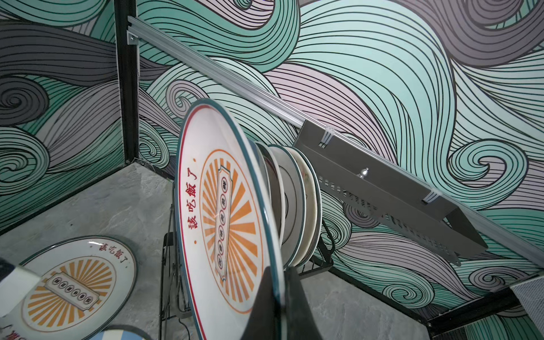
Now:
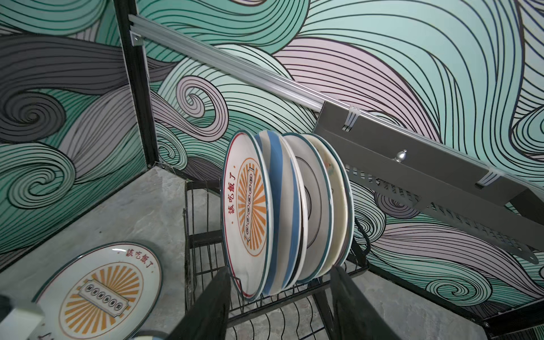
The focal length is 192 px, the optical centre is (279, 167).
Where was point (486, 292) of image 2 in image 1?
[430, 295]
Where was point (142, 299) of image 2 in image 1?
[114, 294]
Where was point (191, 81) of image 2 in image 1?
[183, 85]
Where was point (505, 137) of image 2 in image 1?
[444, 165]
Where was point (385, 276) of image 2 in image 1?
[348, 280]
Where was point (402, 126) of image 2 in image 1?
[368, 148]
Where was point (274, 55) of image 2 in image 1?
[265, 74]
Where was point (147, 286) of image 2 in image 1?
[120, 281]
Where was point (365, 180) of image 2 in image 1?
[334, 191]
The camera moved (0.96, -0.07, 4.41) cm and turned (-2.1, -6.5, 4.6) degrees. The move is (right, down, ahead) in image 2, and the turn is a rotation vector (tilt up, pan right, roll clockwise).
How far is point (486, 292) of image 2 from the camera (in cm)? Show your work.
In image 1: (430, 295)
Lens distortion: small, but non-square pixels can throw off triangulation
Depth ≈ 55.1 cm
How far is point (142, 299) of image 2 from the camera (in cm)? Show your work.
In image 1: (114, 294)
Lens distortion: small, but non-square pixels can throw off triangulation
Depth ≈ 38.7 cm
